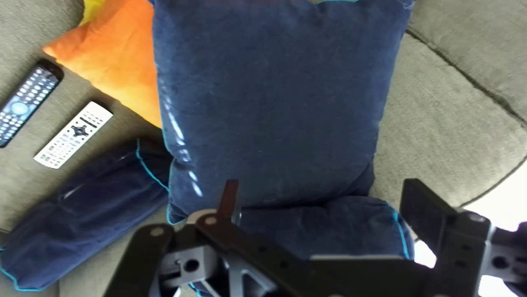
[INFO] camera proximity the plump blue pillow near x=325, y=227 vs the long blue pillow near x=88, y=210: the plump blue pillow
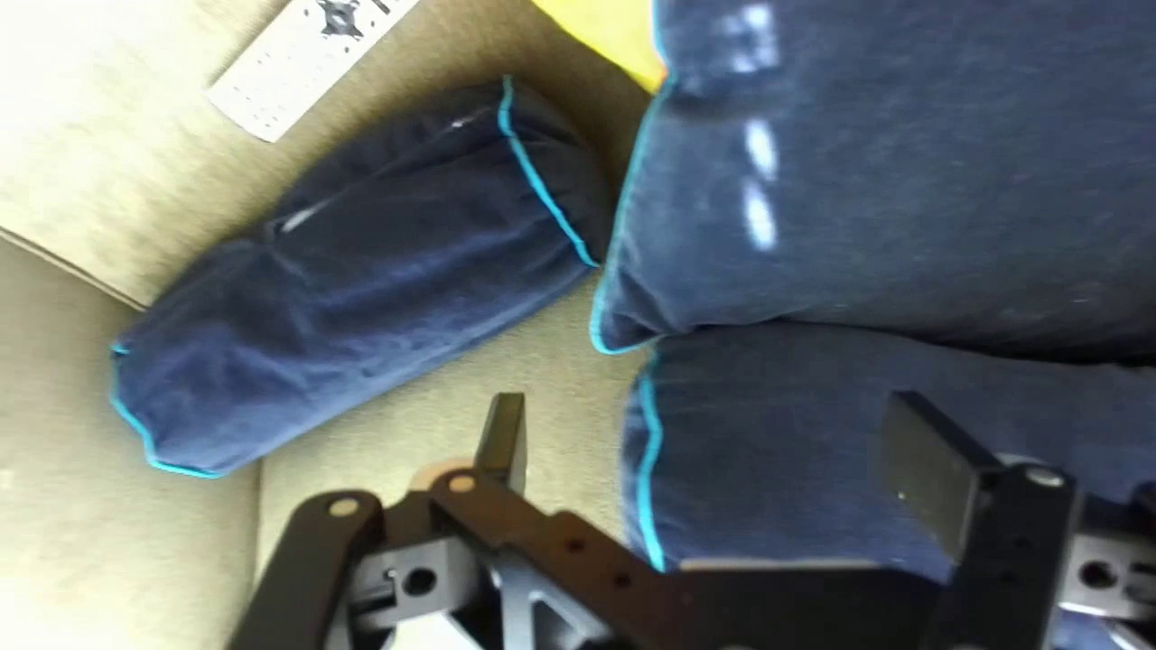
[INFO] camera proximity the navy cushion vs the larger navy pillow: the larger navy pillow
